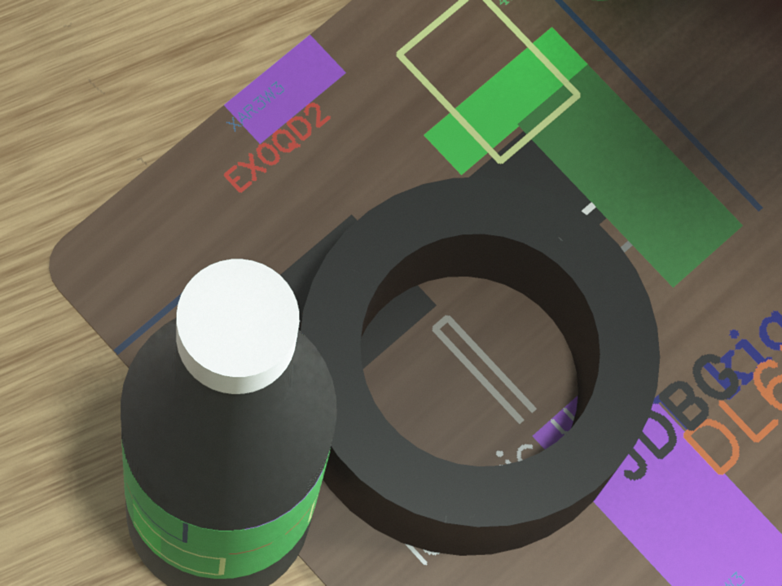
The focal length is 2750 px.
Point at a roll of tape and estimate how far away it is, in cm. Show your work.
Position in the image: (526, 261)
Edge pixels: (455, 178), (512, 549)
Span in the image = √((512 - 455)² + (549 - 178)²) = 375 px
Physical span ≈ 12.1 cm
Depth = focal length · physical span / span in the image = 2750 · 12.1 / 375 = 88.7 cm
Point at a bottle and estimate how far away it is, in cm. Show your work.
Position in the image: (226, 432)
Edge pixels: (120, 422), (335, 422)
Span in the image = 335 - 120 = 215 px
Physical span ≈ 5.9 cm
Depth = focal length · physical span / span in the image = 2750 · 5.9 / 215 = 75.5 cm
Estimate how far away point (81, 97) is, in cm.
93.2
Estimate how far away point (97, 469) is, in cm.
89.7
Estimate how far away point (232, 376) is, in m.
0.67
